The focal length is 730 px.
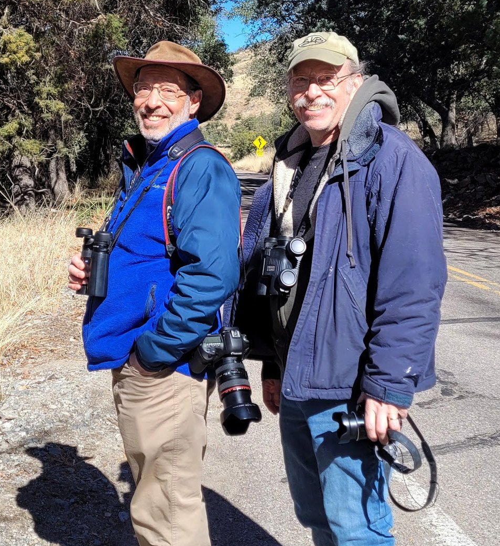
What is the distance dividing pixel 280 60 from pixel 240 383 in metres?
26.9

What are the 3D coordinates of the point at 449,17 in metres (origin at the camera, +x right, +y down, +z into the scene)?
(5.36, -6.86, 20.00)

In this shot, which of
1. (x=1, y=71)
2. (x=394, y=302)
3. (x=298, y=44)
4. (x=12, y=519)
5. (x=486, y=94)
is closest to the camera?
(x=394, y=302)

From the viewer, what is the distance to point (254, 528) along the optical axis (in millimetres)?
3674

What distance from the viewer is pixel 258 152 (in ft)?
130

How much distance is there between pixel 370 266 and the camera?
7.25 ft

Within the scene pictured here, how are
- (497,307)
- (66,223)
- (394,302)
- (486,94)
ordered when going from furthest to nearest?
(486,94), (66,223), (497,307), (394,302)

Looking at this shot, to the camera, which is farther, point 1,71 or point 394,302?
point 1,71

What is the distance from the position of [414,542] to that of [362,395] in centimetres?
170

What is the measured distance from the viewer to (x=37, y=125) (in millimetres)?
14931

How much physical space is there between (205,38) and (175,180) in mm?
20457

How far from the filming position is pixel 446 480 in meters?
4.16

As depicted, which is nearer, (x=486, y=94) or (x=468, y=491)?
(x=468, y=491)

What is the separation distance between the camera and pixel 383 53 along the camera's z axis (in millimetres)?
24381

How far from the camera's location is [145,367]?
95.2 inches

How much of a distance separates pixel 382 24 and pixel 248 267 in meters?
23.7

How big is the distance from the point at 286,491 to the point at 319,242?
2.29 meters

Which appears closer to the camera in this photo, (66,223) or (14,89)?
(66,223)

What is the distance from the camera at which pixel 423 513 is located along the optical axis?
3.80m

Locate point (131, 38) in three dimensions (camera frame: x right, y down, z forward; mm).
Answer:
(-2680, -5292, 16689)

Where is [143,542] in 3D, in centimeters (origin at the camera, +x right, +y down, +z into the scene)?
(-37, 94, 252)

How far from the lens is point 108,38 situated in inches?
577

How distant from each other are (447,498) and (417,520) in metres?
0.31
